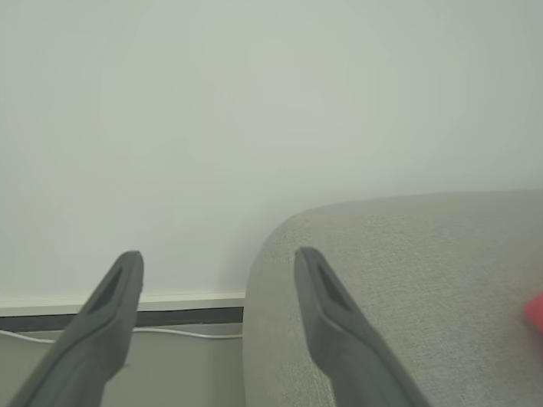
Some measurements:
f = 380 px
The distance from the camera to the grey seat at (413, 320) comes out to 278 mm.
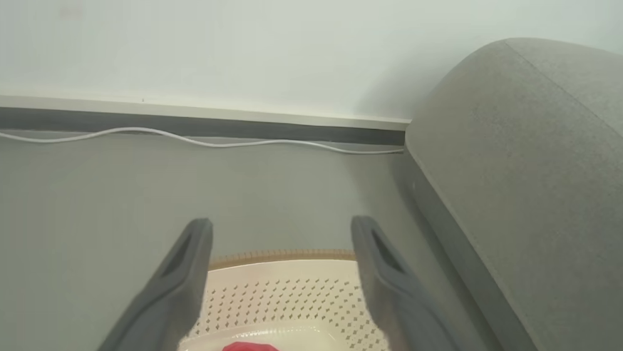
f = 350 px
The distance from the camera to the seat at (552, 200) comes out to 433 mm.
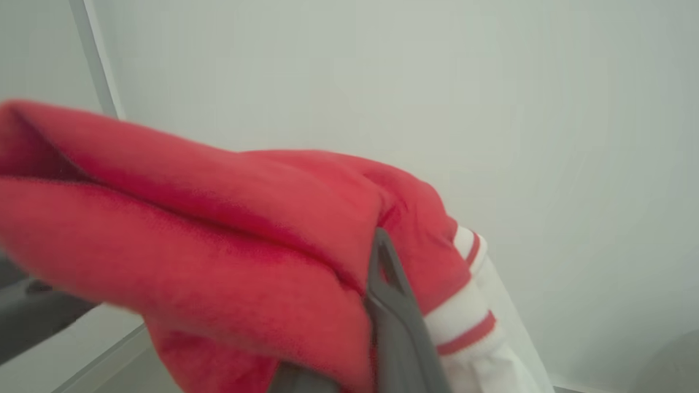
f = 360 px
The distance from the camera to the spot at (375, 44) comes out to 540 mm.
